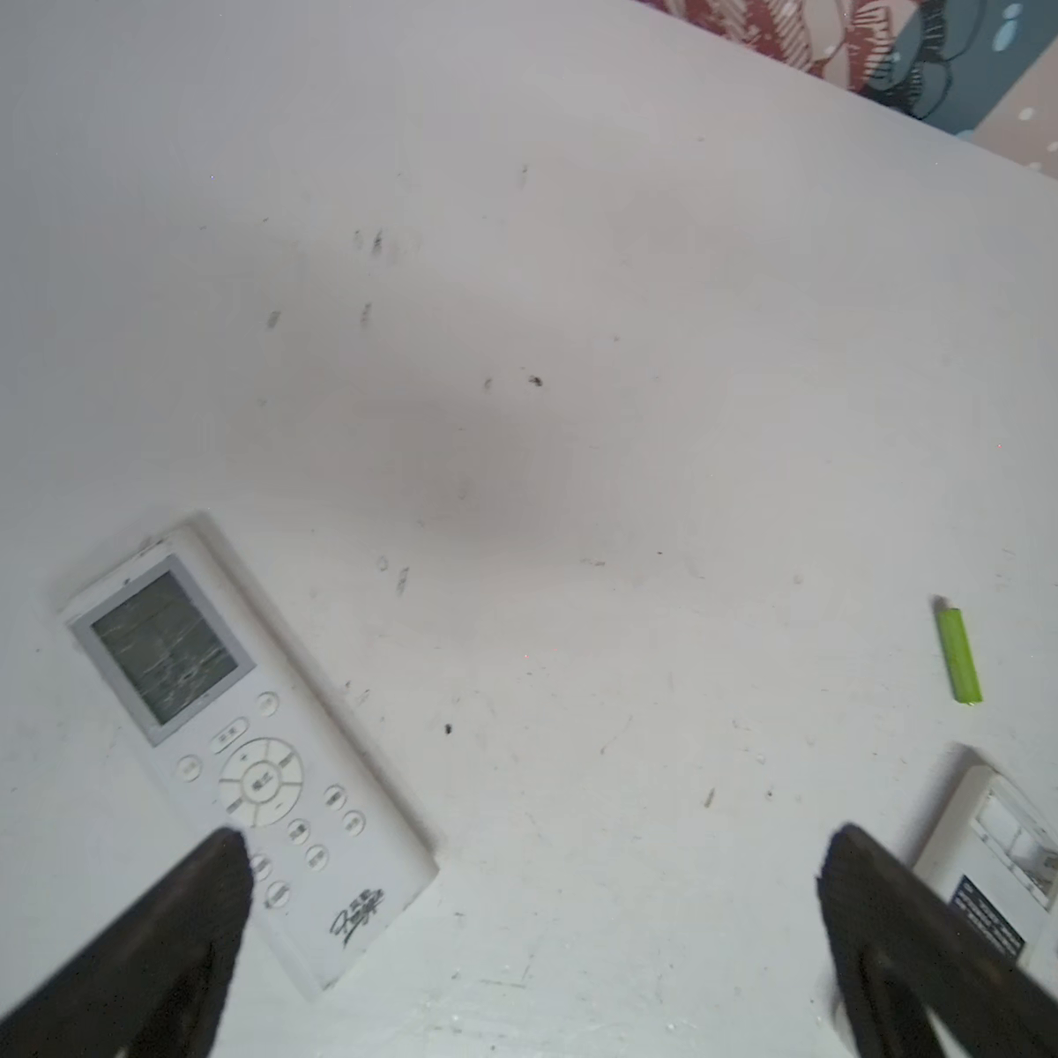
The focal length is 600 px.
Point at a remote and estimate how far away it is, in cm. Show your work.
Location: (245, 751)
Edge pixels: (117, 567), (375, 936)
Apparent span = sqrt((375 - 117)^2 + (936 - 567)^2) = 450 px
Real span: about 15.3 cm
Distance from the camera = focal length * real span / apparent span = 600 * 15.3 / 450 = 20.4 cm
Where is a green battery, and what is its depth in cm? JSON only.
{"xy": [956, 648], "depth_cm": 29.5}
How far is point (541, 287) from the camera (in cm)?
30.2
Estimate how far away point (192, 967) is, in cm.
8.0
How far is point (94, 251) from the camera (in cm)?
25.8
